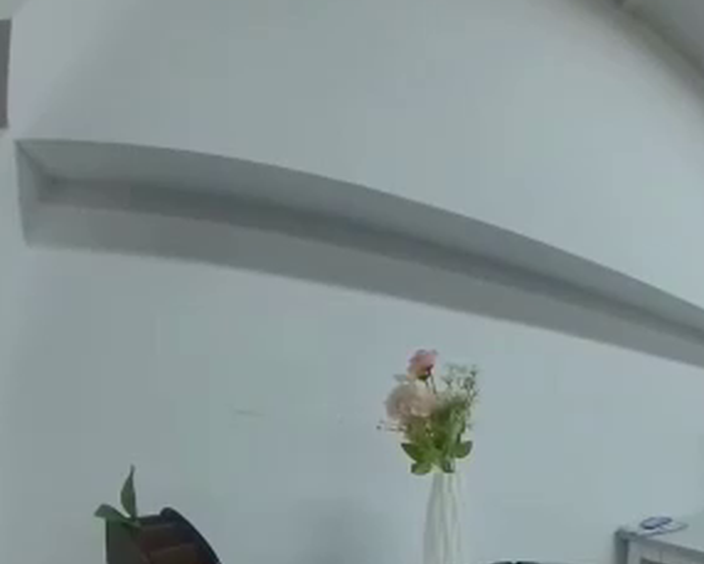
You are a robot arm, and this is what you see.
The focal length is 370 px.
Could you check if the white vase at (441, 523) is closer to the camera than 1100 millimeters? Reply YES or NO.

YES.

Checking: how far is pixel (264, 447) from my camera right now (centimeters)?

Around 72 centimeters.

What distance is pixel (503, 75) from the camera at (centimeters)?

Around 95 centimeters.

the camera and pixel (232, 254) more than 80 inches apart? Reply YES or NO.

NO.

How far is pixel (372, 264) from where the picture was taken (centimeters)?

Around 88 centimeters.

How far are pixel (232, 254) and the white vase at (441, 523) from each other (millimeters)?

Around 662 millimeters.

